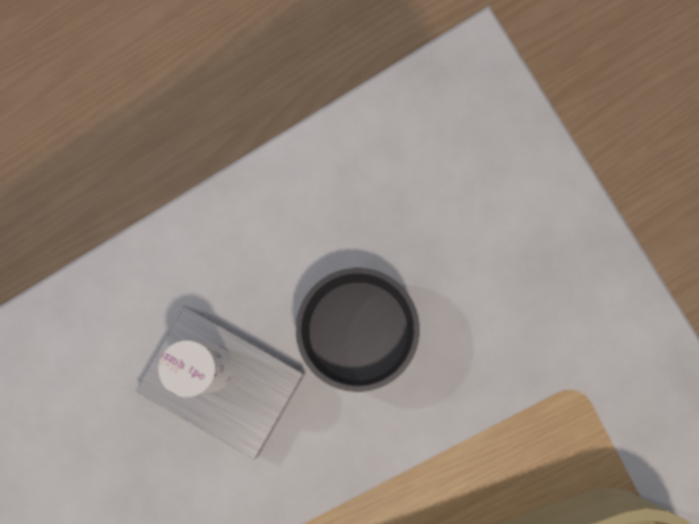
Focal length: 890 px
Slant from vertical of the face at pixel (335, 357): 90 deg
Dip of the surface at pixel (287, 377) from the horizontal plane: 0 deg
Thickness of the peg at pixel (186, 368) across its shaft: 1.1 in
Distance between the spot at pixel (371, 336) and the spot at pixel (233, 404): 3.3 in
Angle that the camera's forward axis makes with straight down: 6 deg
